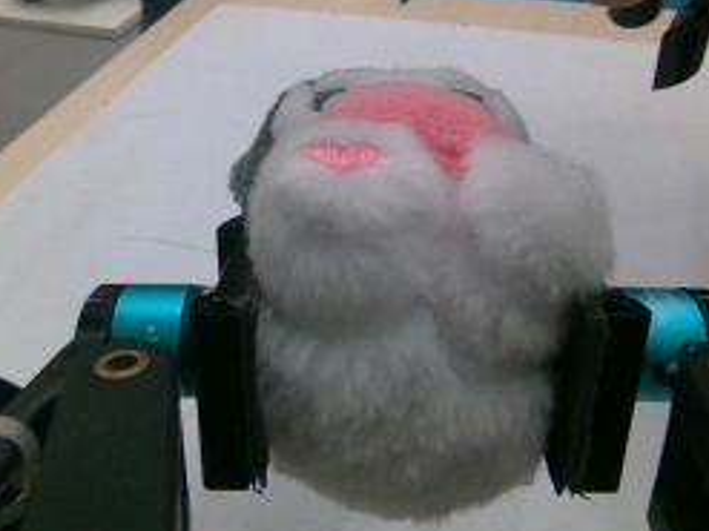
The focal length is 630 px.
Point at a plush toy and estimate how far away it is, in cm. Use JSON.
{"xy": [429, 225], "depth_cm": 7.6}
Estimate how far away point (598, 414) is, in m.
0.08
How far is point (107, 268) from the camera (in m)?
0.37
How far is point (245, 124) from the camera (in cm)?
47.1
